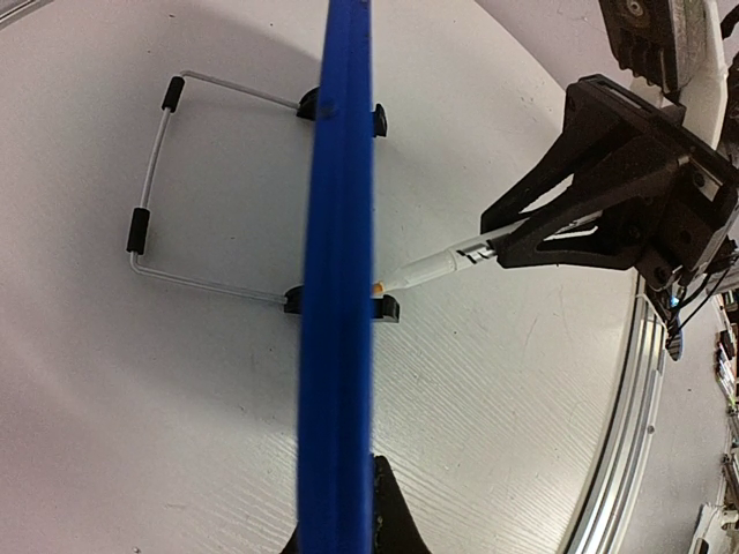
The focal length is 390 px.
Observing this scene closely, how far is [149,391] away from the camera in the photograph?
0.630 ft

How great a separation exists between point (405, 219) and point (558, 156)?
0.549ft

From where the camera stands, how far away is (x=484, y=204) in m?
0.356

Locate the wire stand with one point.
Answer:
(155, 172)

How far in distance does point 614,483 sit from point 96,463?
1.529 feet

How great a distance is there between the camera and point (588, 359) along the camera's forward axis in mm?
365

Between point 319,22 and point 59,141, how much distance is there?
26.9 centimetres

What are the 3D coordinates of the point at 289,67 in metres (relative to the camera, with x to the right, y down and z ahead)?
(-0.061, -0.175, 0.306)

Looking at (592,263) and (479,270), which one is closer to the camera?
(592,263)

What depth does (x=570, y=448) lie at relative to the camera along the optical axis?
0.318m

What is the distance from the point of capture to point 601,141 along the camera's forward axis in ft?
0.461

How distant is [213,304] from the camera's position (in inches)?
8.82

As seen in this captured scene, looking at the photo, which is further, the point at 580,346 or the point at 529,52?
the point at 529,52

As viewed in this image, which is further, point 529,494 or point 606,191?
point 529,494

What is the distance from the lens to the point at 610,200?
128mm

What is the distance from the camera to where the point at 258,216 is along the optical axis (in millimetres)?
254

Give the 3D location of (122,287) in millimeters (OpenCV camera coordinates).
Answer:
(-138, 11, 202)

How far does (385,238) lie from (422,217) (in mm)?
43
